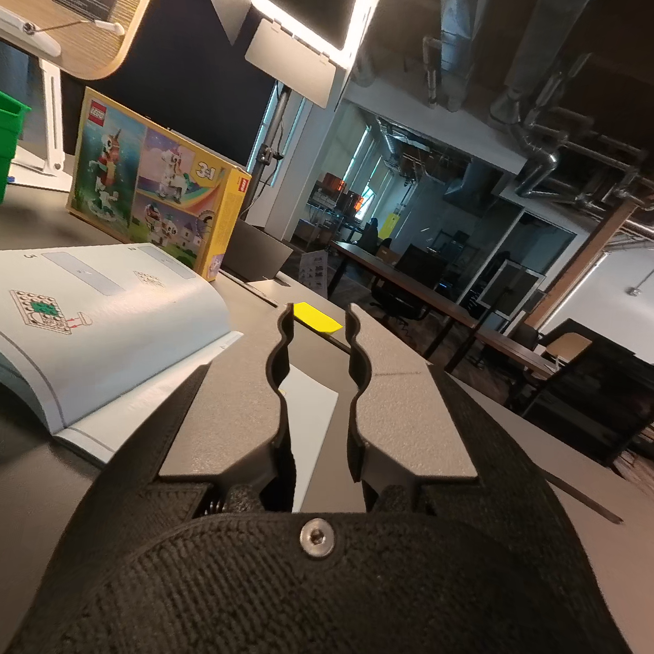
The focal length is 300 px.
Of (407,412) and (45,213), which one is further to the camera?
(45,213)

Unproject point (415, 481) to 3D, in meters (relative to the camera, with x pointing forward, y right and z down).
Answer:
(0.063, 0.019, 0.033)

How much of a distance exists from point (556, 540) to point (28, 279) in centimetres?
25.7

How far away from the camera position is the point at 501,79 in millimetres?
3751

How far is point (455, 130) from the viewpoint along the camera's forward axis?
14.224ft

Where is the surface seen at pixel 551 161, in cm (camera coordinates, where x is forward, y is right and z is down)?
(385.0, 281.8, -207.3)

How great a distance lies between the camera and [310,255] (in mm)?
2539

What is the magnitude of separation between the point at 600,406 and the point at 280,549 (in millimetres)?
2157

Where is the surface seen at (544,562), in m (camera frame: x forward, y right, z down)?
(0.050, 0.037, 0.040)

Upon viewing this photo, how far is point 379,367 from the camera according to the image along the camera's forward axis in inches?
3.71

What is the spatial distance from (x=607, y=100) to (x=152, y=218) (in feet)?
16.06

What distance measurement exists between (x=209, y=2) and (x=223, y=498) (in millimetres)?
2002

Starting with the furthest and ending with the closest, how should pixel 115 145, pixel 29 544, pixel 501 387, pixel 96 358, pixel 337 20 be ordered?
1. pixel 501 387
2. pixel 337 20
3. pixel 115 145
4. pixel 96 358
5. pixel 29 544

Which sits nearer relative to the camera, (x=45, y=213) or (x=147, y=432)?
(x=147, y=432)

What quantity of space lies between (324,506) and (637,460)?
5.57 meters

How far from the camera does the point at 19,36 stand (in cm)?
33.1

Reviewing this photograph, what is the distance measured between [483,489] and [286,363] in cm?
7.0

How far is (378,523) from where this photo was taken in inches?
2.02

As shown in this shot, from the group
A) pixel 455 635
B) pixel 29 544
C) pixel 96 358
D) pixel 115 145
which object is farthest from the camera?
pixel 115 145

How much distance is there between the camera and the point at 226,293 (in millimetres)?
379

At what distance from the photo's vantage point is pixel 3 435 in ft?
0.43

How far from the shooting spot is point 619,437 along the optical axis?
1.59m

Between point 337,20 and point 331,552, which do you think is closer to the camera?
point 331,552
